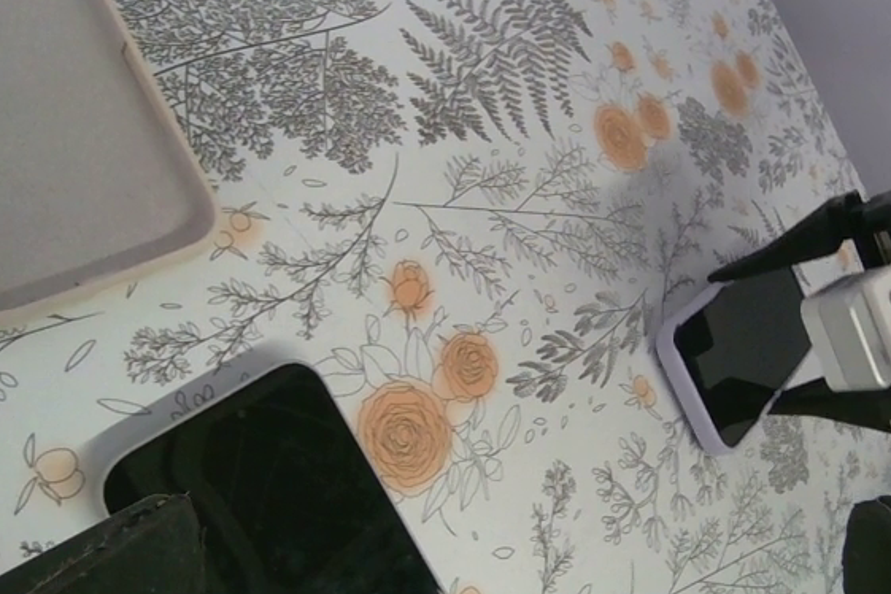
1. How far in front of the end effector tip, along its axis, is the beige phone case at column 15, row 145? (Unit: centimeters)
11.8 centimeters forward.
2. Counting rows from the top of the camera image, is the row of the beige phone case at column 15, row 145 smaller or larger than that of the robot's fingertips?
The row number is smaller for the beige phone case at column 15, row 145.
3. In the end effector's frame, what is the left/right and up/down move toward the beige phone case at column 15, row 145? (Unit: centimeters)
The gripper should go 14.4 centimeters to the left and 2.6 centimeters up.
